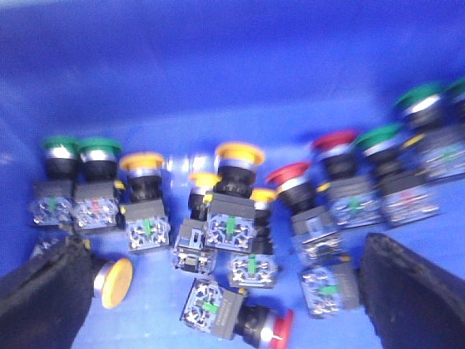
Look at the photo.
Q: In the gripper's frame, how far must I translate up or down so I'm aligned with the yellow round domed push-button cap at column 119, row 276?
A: The gripper's vertical error to the yellow round domed push-button cap at column 119, row 276, expressed in its own frame, is 10.5 cm down.
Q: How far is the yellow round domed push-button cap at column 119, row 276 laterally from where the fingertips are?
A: Roughly 7.4 cm to the left for the yellow round domed push-button cap at column 119, row 276.
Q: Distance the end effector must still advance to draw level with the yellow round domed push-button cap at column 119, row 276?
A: I'd say 15.3 cm.
